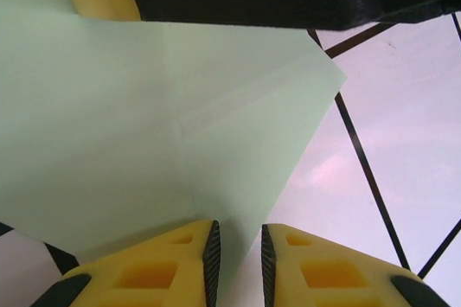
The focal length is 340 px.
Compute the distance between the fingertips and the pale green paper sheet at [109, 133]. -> roughly 4.5 centimetres
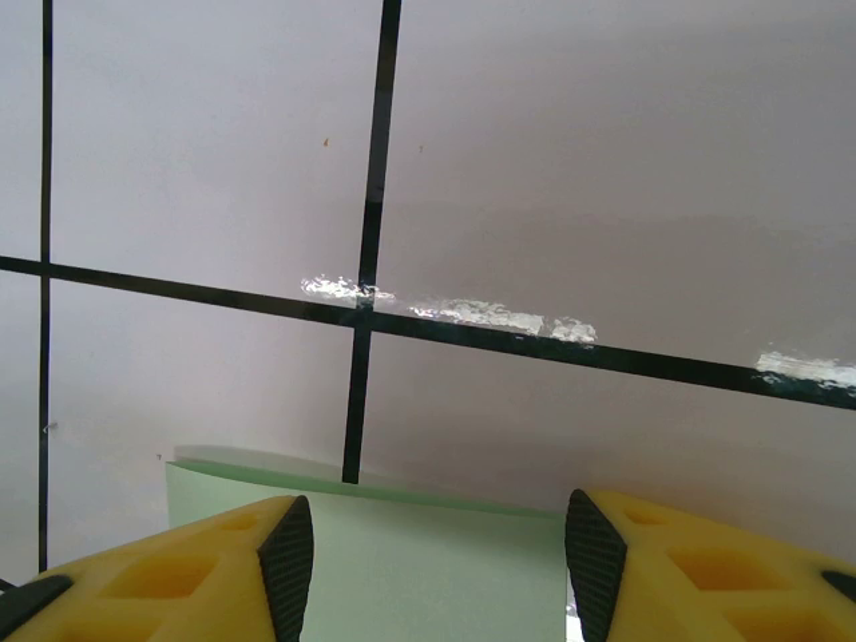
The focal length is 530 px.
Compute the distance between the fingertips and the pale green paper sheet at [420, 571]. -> roughly 2.1 centimetres
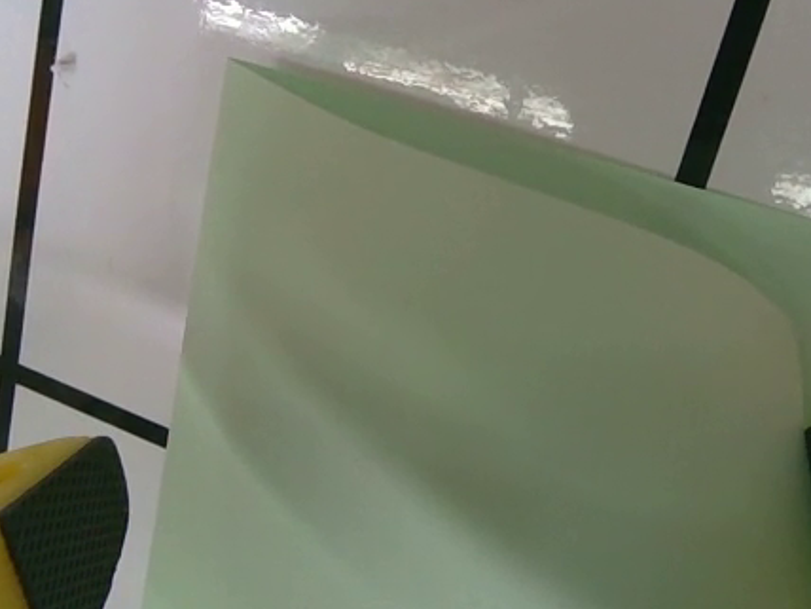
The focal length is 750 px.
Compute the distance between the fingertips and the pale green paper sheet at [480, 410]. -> roughly 1.6 centimetres
